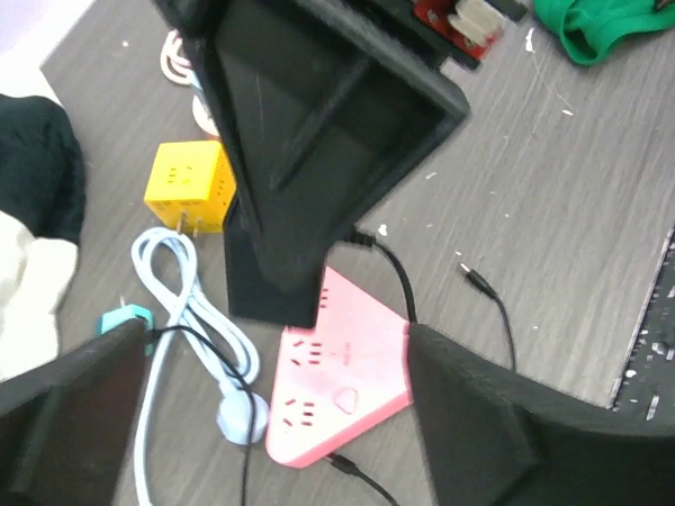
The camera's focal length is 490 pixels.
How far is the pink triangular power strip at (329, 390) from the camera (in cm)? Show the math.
Actual span ≈ 12.5 cm
Endpoints: (280, 462), (387, 308)
Apparent span = √((387 - 280)² + (462 - 308)²) = 188 px
Distance = focal length × actual span / apparent span = 490 × 12.5 / 188 = 32.6 cm
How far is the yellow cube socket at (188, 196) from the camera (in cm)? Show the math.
Actual span ≈ 7.6 cm
Endpoints: (184, 228), (197, 141)
Apparent span = √((197 - 184)² + (228 - 141)²) = 88 px
Distance = focal length × actual span / apparent span = 490 × 7.6 / 88 = 42.3 cm
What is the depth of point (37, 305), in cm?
43.4
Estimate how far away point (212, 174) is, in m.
0.40
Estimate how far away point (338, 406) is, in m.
0.32
